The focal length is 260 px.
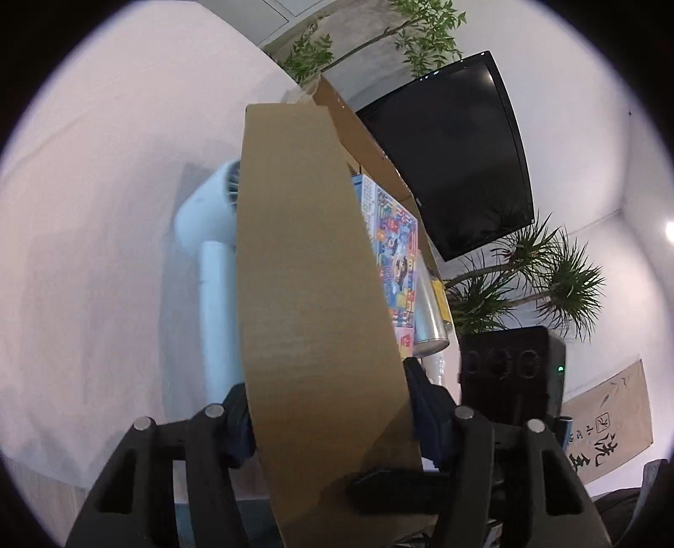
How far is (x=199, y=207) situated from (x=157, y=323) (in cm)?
7.4

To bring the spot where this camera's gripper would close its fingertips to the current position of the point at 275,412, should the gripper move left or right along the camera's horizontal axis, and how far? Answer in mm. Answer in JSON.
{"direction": "left", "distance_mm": 22}

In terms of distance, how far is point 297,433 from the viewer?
0.08 meters

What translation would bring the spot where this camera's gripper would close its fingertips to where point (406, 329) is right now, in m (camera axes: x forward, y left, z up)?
(0.137, -0.073, -0.008)

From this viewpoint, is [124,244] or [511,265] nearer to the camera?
[124,244]

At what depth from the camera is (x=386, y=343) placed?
0.321 feet

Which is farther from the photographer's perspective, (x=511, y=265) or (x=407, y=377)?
(x=511, y=265)

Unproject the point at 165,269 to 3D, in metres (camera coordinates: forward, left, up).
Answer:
(0.140, 0.110, 0.012)

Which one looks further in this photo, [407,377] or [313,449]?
[407,377]

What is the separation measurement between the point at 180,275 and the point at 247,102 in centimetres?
30.3

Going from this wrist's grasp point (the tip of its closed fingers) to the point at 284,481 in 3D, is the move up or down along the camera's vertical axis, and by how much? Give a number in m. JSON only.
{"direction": "down", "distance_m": 0.034}

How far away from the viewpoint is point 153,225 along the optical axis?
0.14 meters

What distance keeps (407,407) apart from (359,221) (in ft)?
0.27

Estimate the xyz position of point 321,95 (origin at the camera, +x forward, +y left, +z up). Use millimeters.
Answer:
(435, 34, 409)

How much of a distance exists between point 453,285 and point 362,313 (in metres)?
1.80

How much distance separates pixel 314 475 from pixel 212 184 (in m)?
0.15

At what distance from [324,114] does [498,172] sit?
124.9 cm

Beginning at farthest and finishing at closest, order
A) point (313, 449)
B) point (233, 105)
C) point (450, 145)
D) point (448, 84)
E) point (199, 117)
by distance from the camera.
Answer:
1. point (450, 145)
2. point (448, 84)
3. point (233, 105)
4. point (199, 117)
5. point (313, 449)

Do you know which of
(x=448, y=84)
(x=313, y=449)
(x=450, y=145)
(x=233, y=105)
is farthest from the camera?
(x=450, y=145)

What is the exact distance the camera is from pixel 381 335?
0.10m

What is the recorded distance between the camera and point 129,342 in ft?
0.35

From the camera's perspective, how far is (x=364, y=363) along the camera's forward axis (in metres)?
0.09

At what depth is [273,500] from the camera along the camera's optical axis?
0.07 m

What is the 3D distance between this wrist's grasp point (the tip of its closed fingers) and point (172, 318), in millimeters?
101

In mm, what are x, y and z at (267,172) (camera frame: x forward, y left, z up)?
(124, 37, 62)

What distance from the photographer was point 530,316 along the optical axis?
1.63 metres

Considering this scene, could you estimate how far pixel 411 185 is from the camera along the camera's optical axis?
1106 millimetres
